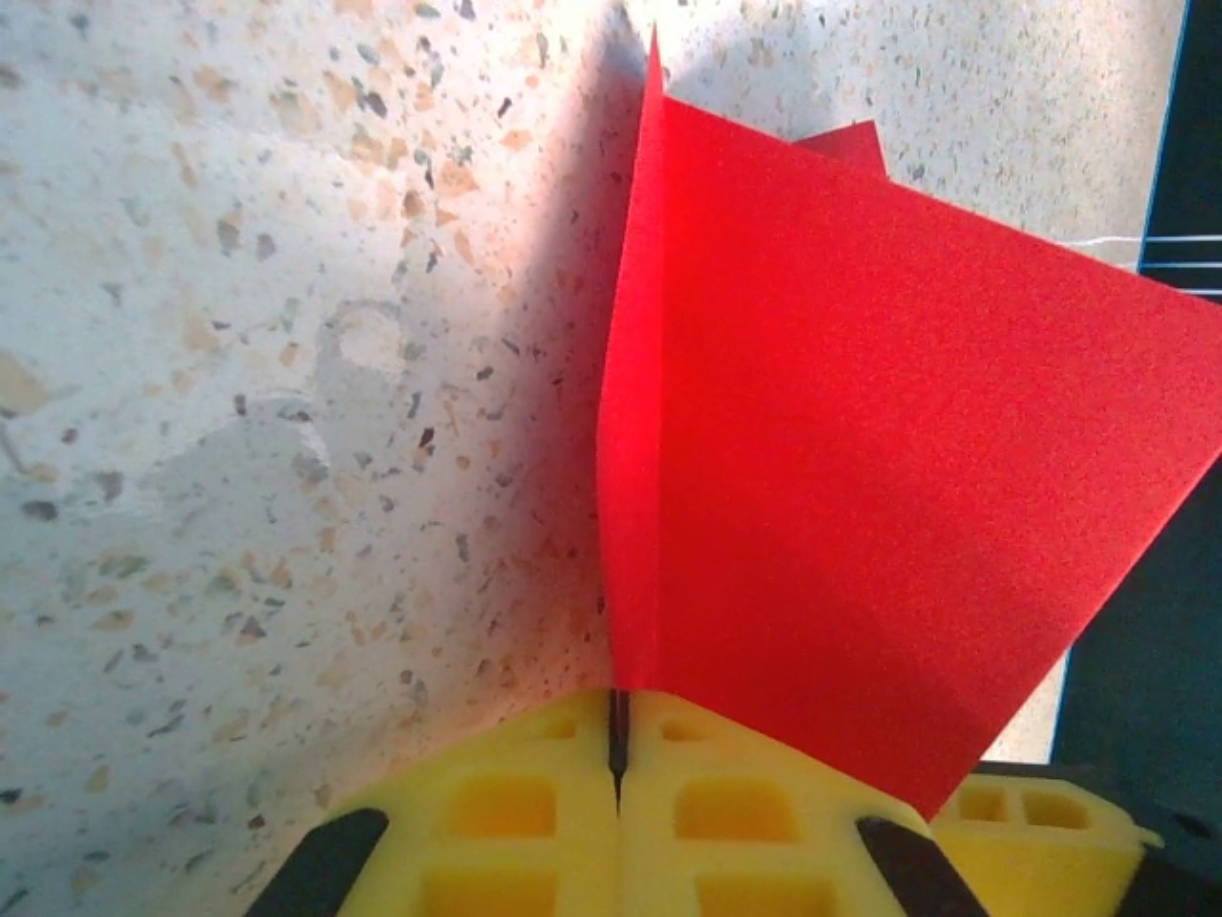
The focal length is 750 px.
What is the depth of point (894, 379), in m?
0.094
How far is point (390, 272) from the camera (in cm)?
7.5
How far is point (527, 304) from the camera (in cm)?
9.0
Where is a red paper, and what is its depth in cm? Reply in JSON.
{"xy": [902, 428], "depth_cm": 9.6}
